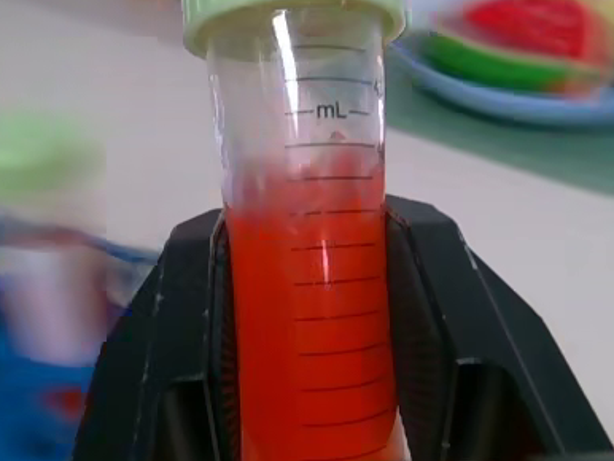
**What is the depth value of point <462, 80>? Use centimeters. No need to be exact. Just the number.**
43

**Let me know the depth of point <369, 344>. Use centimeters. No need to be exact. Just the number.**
9

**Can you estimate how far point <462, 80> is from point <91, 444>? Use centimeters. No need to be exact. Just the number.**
41

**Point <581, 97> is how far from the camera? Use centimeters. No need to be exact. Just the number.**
41

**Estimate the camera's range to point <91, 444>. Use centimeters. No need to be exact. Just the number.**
6

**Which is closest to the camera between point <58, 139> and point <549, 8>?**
point <58, 139>

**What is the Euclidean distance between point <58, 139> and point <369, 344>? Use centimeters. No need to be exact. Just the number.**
10

